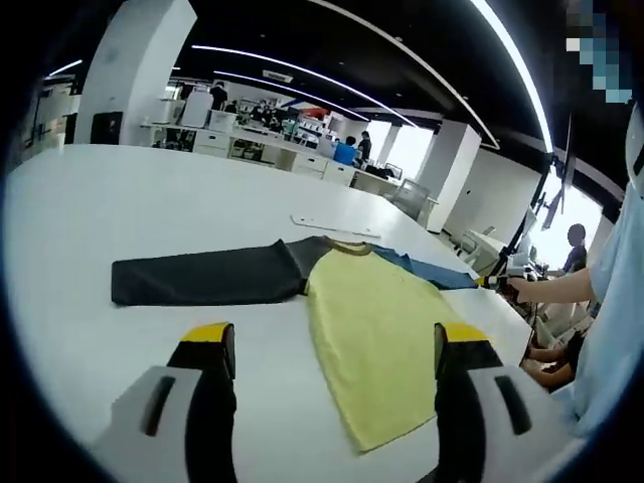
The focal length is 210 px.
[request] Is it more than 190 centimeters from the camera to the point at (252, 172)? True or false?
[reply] false
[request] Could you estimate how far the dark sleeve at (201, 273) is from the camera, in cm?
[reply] approximately 27.3 centimeters
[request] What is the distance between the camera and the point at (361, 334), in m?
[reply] approximately 0.285 meters
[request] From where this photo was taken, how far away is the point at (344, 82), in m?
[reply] approximately 4.164 meters
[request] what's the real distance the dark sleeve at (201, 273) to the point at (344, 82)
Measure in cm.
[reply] approximately 546.6 centimeters
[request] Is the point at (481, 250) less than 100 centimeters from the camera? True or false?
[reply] false
